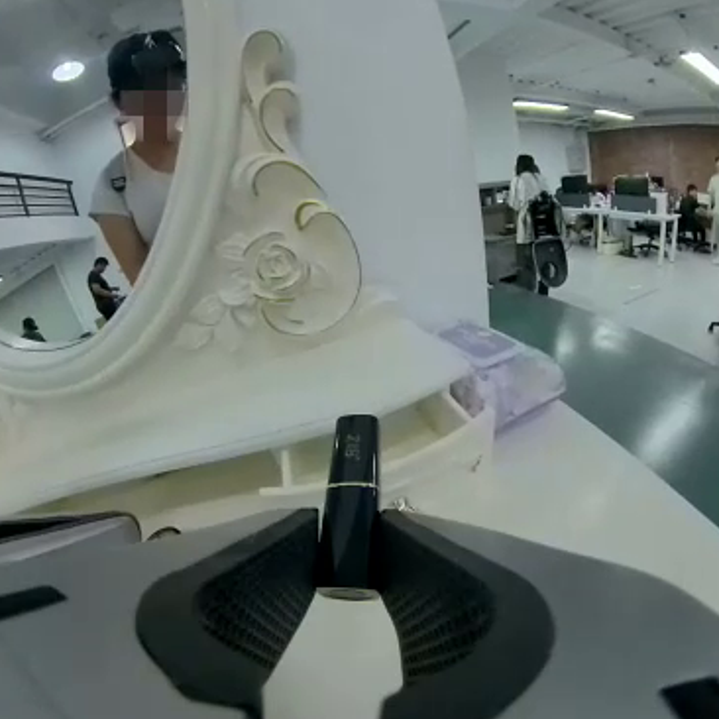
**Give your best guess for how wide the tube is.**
about 2.2 centimetres

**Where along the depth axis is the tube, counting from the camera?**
about 11.3 centimetres

